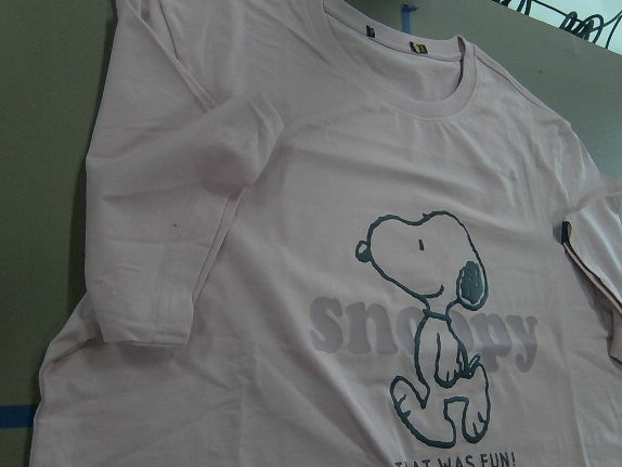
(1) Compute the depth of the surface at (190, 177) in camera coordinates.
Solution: 0.314 m
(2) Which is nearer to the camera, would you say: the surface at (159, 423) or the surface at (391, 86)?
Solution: The surface at (159, 423)
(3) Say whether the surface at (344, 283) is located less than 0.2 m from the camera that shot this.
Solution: No
